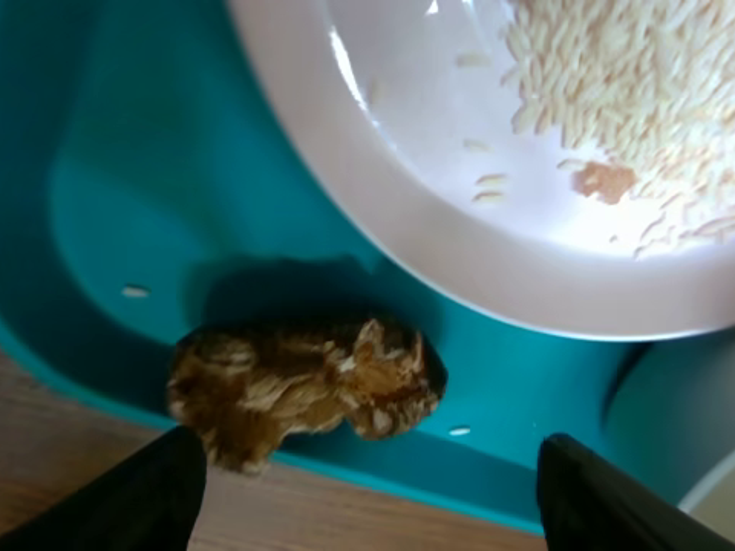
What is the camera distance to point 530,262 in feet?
0.396

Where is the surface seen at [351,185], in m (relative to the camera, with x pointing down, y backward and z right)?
(-0.018, -0.101, -0.003)

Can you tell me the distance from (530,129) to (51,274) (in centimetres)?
11.4

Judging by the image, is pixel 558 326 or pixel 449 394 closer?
pixel 558 326

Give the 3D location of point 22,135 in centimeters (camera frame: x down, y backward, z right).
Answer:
(-2.7, -9.8, -6.8)

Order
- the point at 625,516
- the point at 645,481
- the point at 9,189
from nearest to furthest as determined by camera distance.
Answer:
the point at 625,516 → the point at 9,189 → the point at 645,481

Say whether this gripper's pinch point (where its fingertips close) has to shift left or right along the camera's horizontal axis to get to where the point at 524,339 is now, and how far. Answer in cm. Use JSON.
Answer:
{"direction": "right", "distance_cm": 4.5}

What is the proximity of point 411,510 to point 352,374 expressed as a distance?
3.42 inches

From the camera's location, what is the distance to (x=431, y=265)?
10.8 centimetres

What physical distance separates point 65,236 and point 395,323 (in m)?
0.079

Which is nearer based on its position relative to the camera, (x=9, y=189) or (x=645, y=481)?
(x=9, y=189)

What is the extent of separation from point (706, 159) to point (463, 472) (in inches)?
4.35

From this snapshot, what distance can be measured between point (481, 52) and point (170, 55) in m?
0.063

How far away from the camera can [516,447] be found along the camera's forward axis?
16.4cm

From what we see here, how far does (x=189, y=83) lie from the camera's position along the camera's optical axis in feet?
0.335

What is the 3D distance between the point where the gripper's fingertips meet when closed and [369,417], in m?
0.030

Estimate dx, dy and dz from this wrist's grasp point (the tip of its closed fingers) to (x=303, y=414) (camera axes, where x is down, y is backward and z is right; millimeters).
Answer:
(-2, -21, -15)

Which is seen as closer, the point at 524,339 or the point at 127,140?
the point at 127,140

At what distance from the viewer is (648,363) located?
0.141 metres

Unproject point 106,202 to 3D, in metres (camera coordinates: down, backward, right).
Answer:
(-0.016, -0.112, -0.058)

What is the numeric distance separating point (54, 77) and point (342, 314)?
0.080 meters

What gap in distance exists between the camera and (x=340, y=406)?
120 millimetres

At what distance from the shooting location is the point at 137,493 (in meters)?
0.070

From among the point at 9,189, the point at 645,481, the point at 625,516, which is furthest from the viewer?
the point at 645,481

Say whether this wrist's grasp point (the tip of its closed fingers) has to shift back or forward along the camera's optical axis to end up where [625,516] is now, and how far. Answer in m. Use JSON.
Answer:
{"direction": "back", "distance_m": 0.031}

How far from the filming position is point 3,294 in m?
0.105

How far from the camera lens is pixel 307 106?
94 millimetres
